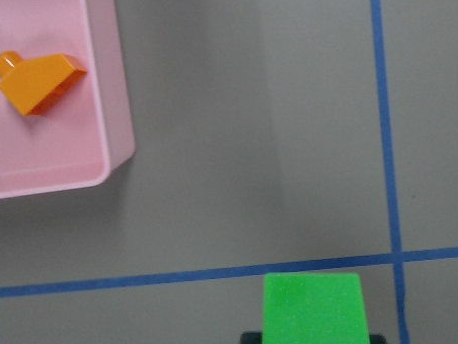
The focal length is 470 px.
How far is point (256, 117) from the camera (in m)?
0.45
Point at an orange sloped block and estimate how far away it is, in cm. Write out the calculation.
Position in the image: (33, 84)
Edges: (7, 96), (55, 53)
Size in the image = √((55 - 7)² + (96 - 53)²) = 64 px
Physical size ≈ 5.7 cm
Depth = focal length · physical size / size in the image = 470 · 5.7 / 64 = 41.9 cm
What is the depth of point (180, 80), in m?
0.45
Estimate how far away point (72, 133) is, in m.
0.45
